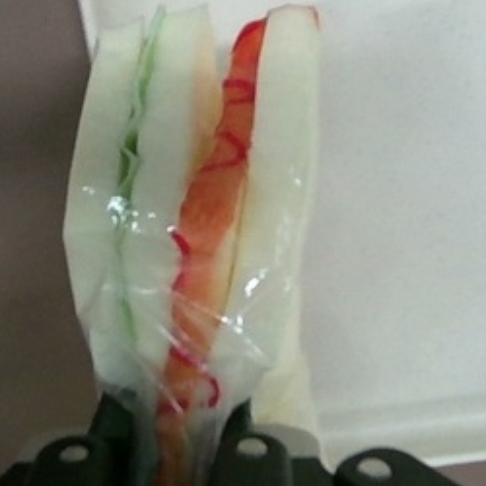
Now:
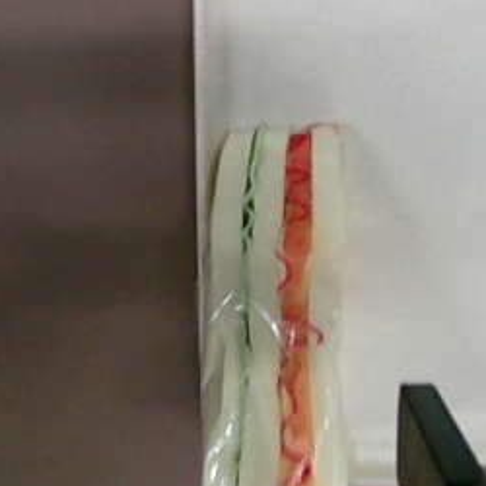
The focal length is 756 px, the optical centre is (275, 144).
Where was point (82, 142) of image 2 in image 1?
out of view
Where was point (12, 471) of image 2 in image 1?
out of view
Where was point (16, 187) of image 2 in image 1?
out of view
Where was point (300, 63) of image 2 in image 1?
out of view
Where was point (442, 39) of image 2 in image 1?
out of view
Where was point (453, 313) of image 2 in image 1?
out of view
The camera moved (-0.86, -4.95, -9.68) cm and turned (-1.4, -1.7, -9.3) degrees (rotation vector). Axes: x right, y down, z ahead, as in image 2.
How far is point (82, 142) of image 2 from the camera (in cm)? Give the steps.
Match in image 1: out of view, so can't triangulate
Depth: about 32.0 cm
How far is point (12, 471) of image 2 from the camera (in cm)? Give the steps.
Match in image 1: out of view, so can't triangulate
Depth: about 37.3 cm
